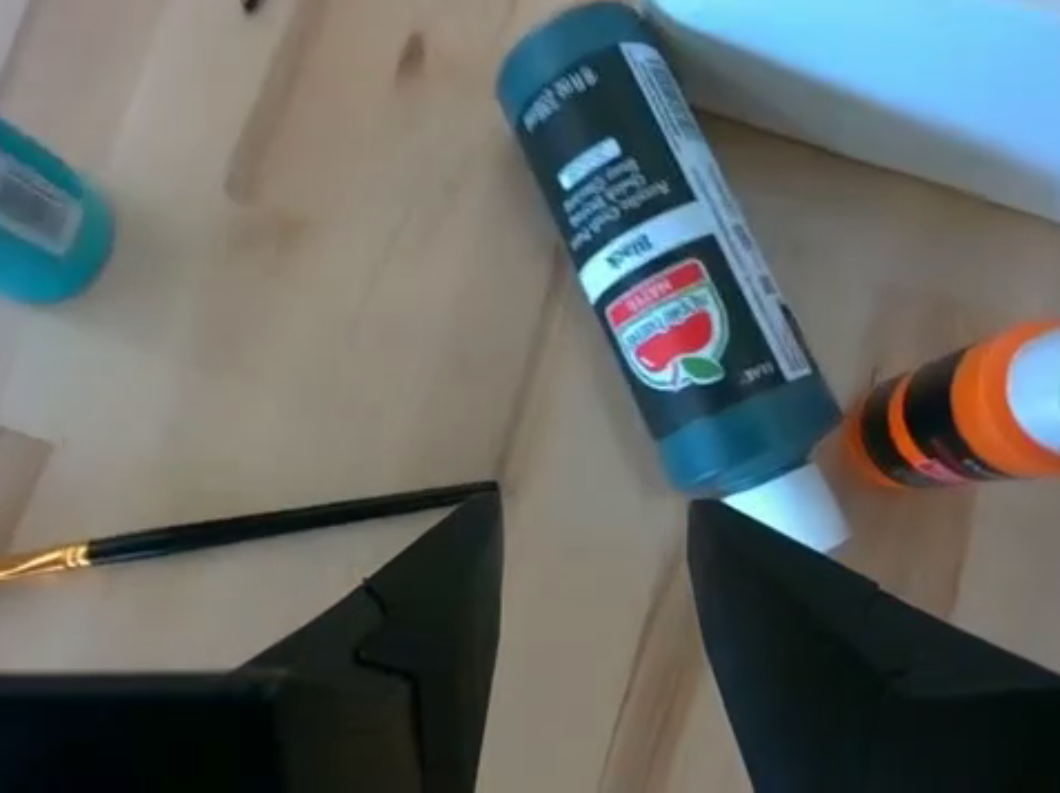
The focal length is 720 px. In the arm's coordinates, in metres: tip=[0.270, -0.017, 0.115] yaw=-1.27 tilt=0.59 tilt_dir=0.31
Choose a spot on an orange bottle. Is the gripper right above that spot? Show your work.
Orange bottle: pixel (1014, 405)
Going straight down, the gripper lands at: (567, 550)
Error right in the image ≈ 0.087 m
Error up in the image ≈ 0.025 m
Image right, in the arm's axes = (cos(yaw), sin(yaw)) = (cos(-1.27), sin(-1.27)) = (0.296, -0.955)
Image up, in the arm's axes = (-sin(yaw), cos(yaw)) = (0.955, 0.296)
Move = error right × image right + error up × image up = 0.087 × (0.296, -0.955) + 0.025 × (0.955, 0.296) = (0.050, -0.076) m
Goal = tip + move = (0.270, -0.017) + (0.050, -0.076) = (0.320, -0.093) m
Distance to move = √(0.050² + (-0.076)²) = 0.091 m
Lined up (within 0.02 m)? 0.091 ≥ 0.02, so no
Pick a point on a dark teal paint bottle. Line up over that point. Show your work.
Dark teal paint bottle: pixel (670, 283)
Going straight down, the gripper lands at: (567, 550)
Error right in the image ≈ 0.026 m
Error up in the image ≈ 0.065 m
Image right, in the arm's axes = (cos(yaw), sin(yaw)) = (cos(-1.27), sin(-1.27)) = (0.296, -0.955)
Image up, in the arm's axes = (-sin(yaw), cos(yaw)) = (0.955, 0.296)
Move = error right × image right + error up × image up = 0.026 × (0.296, -0.955) + 0.065 × (0.955, 0.296) = (0.070, -0.006) m
Goal = tip + move = (0.270, -0.017) + (0.070, -0.006) = (0.340, -0.023) m
Distance to move = √(0.070² + (-0.006)²) = 0.070 m
Lined up already (within 0.02 m)? 0.070 ≥ 0.02, so no
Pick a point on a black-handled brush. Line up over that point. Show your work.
Black-handled brush: pixel (236, 534)
Going straight down, the gripper lands at: (567, 550)
Error right in the image ≈ -0.102 m
Error up in the image ≈ 0.005 m
Image right, in the arm's axes = (cos(yaw), sin(yaw)) = (cos(-1.27), sin(-1.27)) = (0.296, -0.955)
Image up, in the arm's axes = (-sin(yaw), cos(yaw)) = (0.955, 0.296)
Move = error right × image right + error up × image up = -0.102 × (0.296, -0.955) + 0.005 × (0.955, 0.296) = (-0.025, 0.099) m
Goal = tip + move = (0.270, -0.017) + (-0.025, 0.099) = (0.245, 0.082) m
Distance to move = √((-0.025)² + 0.099²) = 0.102 m
Lined up already (within 0.02 m)? 0.102 ≥ 0.02, so no
